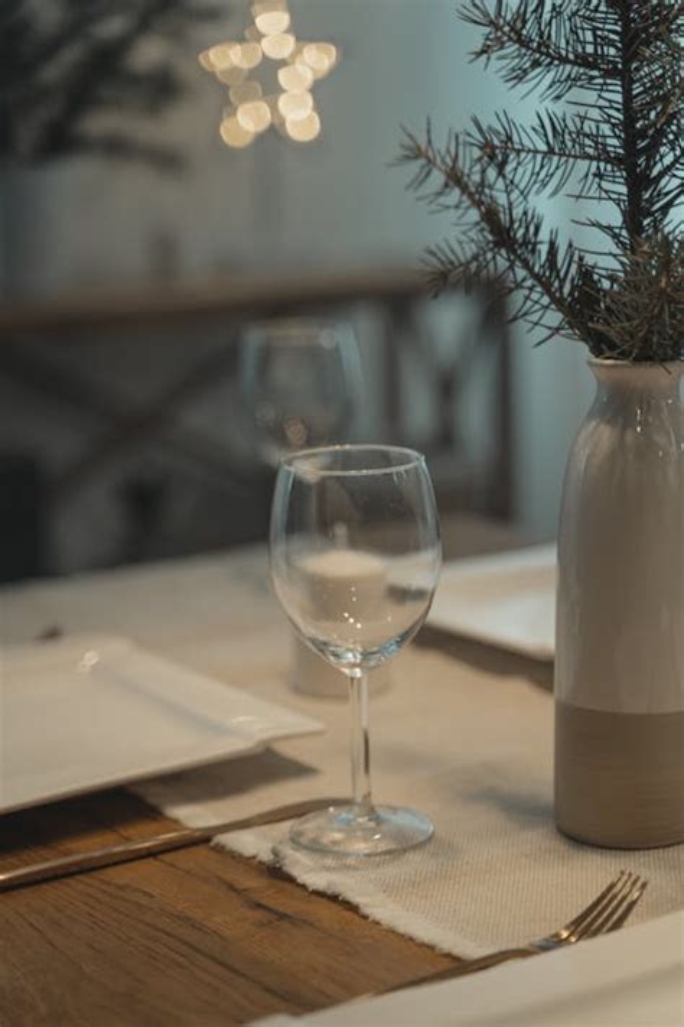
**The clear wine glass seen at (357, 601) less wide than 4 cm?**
nope

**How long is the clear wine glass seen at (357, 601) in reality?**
18.1 cm

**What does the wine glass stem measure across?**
0.8 cm

